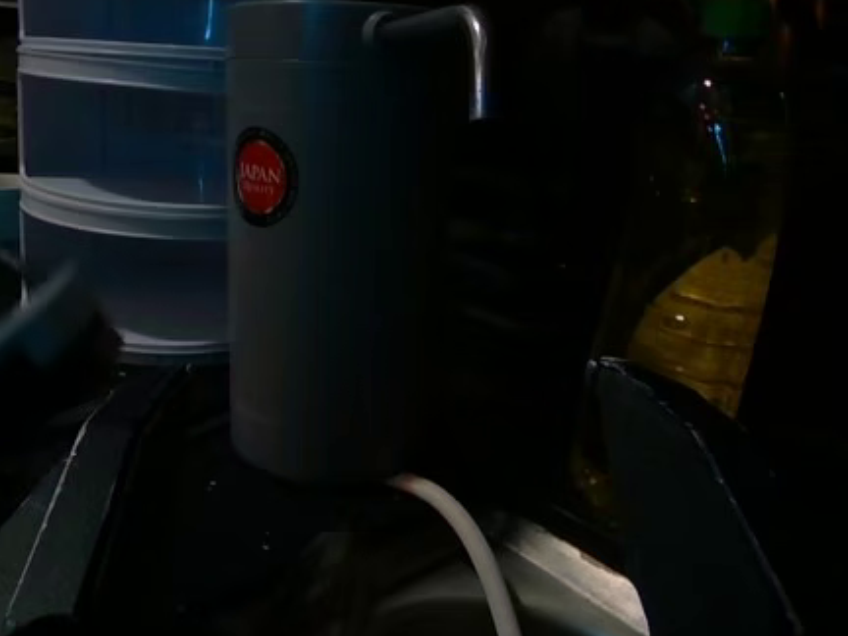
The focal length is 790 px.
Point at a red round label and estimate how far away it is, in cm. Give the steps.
Pixel: (262, 181)
Endpoints: (262, 138), (262, 214)
Span in the image = 214 - 138 = 76 px
Physical span ≈ 3.7 cm
Distance = focal length * physical span / span in the image = 790 * 3.7 / 76 = 38.5 cm
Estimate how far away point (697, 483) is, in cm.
8.0
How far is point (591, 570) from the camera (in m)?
0.387
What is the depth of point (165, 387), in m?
0.096
